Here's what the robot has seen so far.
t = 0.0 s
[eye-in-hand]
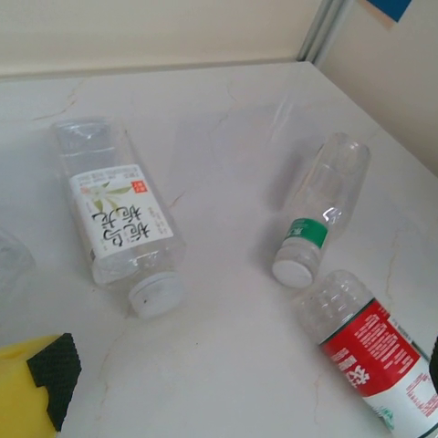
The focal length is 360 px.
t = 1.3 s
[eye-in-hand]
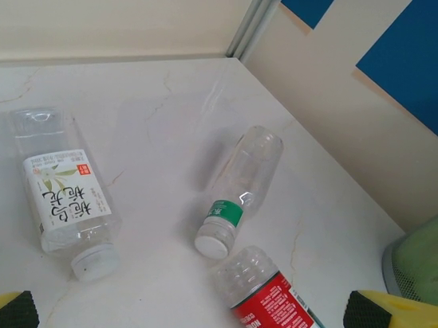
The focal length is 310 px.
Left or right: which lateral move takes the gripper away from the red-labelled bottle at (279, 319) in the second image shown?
left
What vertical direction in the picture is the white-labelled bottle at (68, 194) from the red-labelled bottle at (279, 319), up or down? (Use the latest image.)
up
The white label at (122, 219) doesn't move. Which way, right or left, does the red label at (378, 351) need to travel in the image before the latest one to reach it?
left
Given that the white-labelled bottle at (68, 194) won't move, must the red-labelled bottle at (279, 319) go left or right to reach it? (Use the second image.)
left
